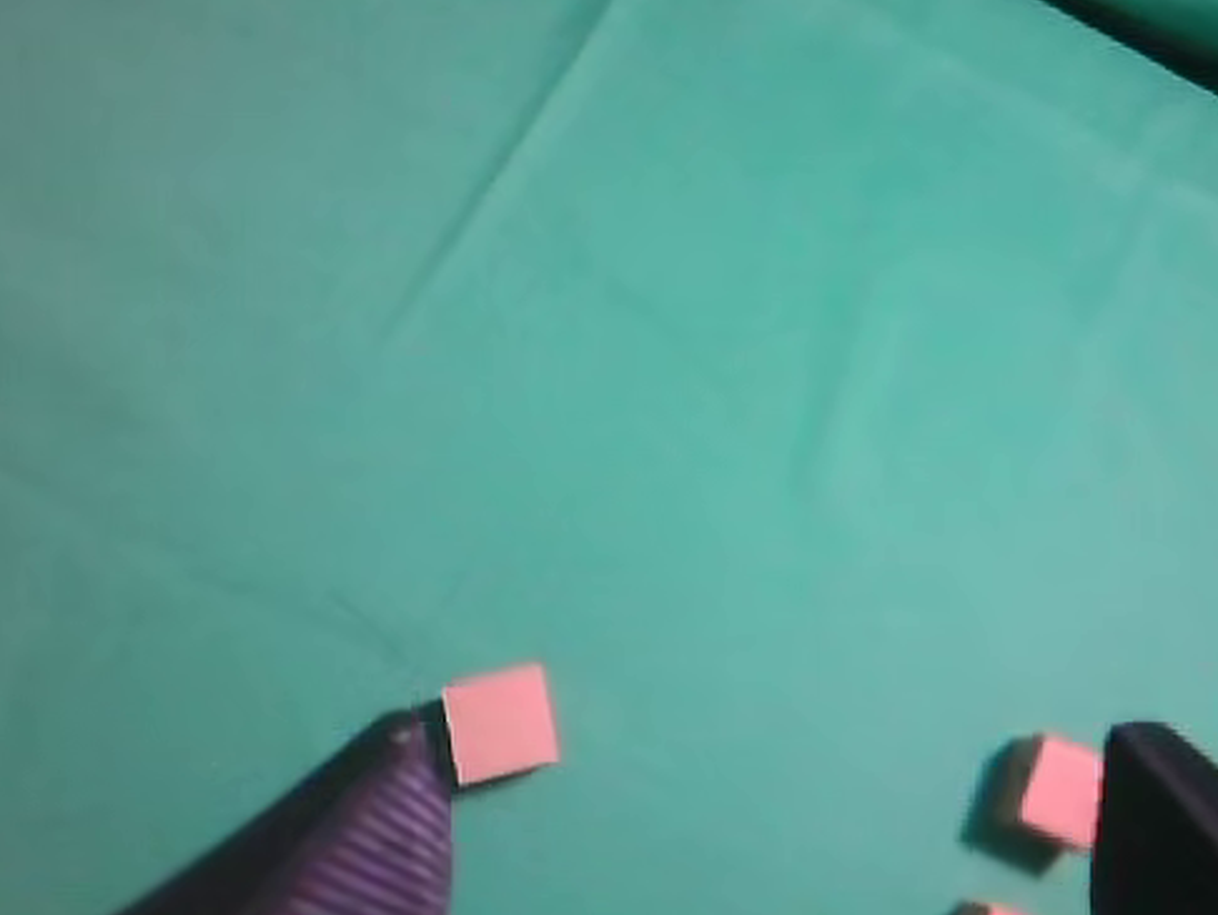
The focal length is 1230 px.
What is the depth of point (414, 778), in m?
0.114
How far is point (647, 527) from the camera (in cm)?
42.7
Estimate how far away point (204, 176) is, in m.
0.440
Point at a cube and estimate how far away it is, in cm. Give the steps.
Location: (497, 713)
Endpoints: (449, 734), (552, 713)
Apparent size = √((552 − 449)² + (734 − 713)²) = 105 px
Physical size ≈ 3.1 cm
Depth = focal length × physical size / apparent size = 1230 × 3.1 / 105 = 36.3 cm
